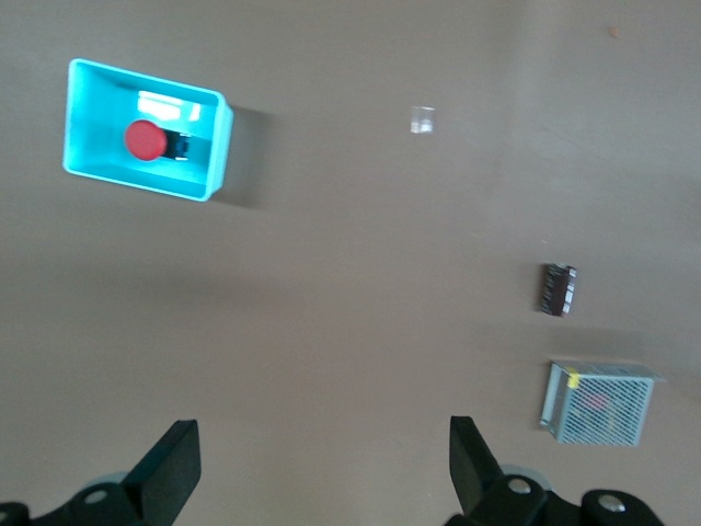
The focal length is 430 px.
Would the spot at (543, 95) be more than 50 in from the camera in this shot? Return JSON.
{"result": false}
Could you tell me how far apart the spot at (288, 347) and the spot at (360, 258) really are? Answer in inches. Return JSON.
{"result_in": 5.9}
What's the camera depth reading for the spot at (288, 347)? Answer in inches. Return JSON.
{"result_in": 21.7}
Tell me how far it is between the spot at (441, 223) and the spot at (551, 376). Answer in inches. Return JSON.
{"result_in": 10.2}
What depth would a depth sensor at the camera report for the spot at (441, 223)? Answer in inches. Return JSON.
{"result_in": 20.4}
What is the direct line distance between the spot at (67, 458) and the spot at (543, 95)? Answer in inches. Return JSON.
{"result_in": 30.4}
